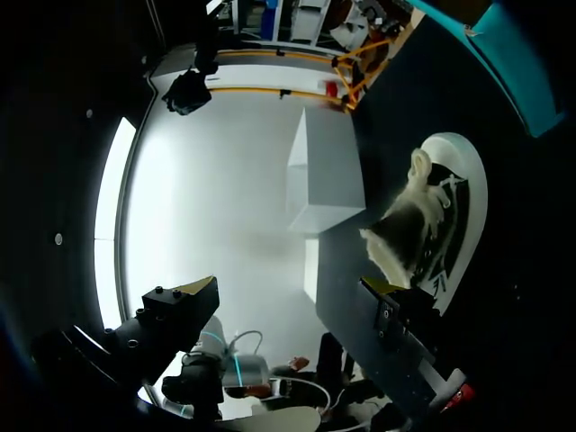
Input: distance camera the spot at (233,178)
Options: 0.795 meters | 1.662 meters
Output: 1.662 meters
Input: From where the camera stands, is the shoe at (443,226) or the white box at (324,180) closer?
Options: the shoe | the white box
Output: the shoe
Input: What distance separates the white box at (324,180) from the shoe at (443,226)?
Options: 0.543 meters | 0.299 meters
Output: 0.299 meters
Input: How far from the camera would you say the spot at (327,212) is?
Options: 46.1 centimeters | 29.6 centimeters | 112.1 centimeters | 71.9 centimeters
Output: 46.1 centimeters
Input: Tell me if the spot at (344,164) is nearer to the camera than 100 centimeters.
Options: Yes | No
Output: Yes
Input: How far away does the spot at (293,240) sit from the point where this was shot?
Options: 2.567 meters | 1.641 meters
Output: 1.641 meters
